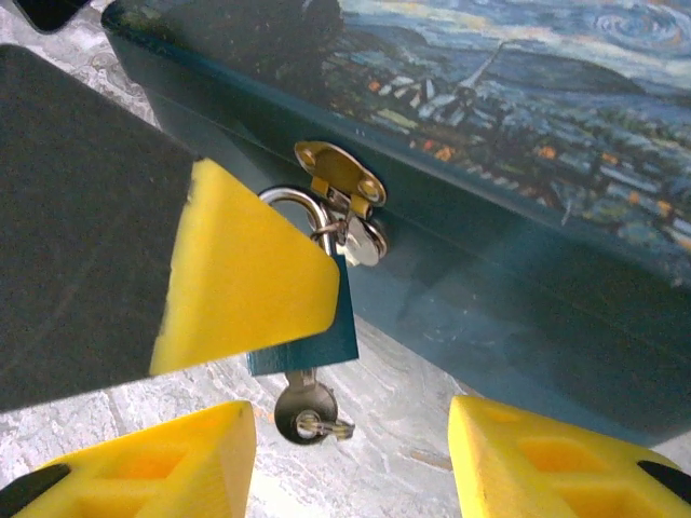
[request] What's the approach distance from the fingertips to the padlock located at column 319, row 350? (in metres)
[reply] Roughly 0.005 m.
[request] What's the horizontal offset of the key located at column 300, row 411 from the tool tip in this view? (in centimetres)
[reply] 1.2 cm left.
